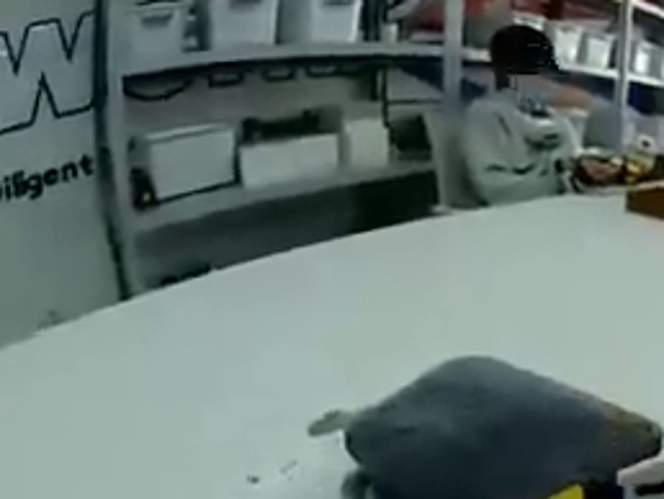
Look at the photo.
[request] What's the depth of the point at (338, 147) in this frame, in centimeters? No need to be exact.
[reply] about 263 centimeters
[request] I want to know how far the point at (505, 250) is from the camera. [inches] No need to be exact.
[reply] about 37 inches
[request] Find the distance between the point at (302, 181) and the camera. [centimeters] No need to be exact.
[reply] about 230 centimeters
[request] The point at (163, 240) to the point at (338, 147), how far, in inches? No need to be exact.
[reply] about 36 inches
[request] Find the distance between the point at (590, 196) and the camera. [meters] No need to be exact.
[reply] about 1.41 meters
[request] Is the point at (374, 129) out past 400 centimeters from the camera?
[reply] no
